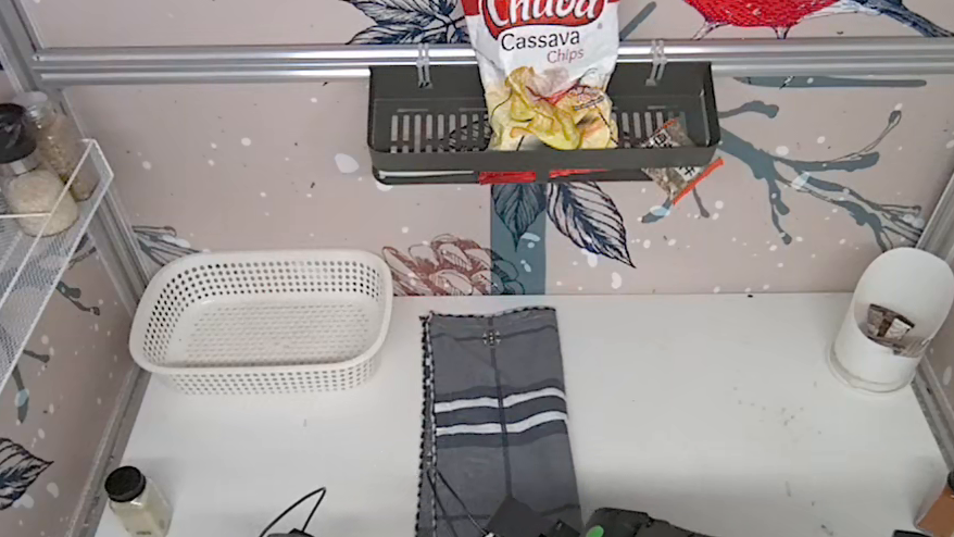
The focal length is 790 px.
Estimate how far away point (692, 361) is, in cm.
116.1
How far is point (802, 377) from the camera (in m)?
1.14
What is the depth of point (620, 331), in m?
1.22
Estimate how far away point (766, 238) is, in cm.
121.0
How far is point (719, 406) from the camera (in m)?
1.11
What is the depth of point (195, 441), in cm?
108.4
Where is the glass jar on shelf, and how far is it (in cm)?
(57, 140), 86.2 cm
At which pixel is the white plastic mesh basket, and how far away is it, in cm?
(259, 321), 122.6 cm
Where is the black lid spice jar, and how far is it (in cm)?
(4, 133), 79.1 cm
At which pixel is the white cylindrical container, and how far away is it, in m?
(903, 297), 1.079 m
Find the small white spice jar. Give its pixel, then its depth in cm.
(139, 504), 93.1 cm
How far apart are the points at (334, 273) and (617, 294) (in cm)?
44.9
